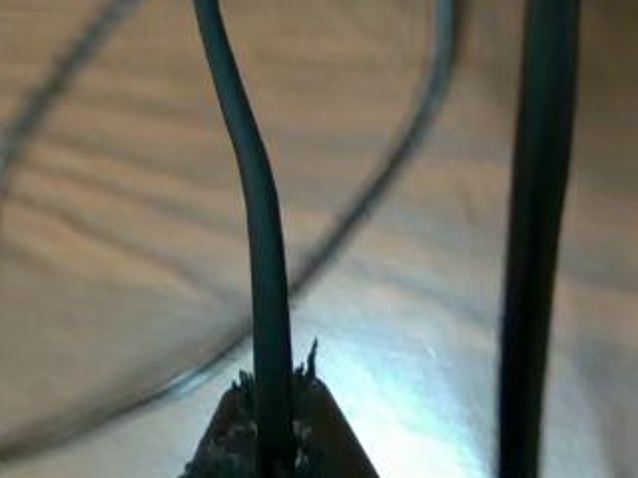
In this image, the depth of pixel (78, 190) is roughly 218 mm.
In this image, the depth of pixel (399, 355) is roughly 190 mm.
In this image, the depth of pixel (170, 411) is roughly 217 mm.
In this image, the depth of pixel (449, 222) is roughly 180 mm.
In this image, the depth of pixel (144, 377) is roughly 219 mm.
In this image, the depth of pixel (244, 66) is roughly 193 mm.
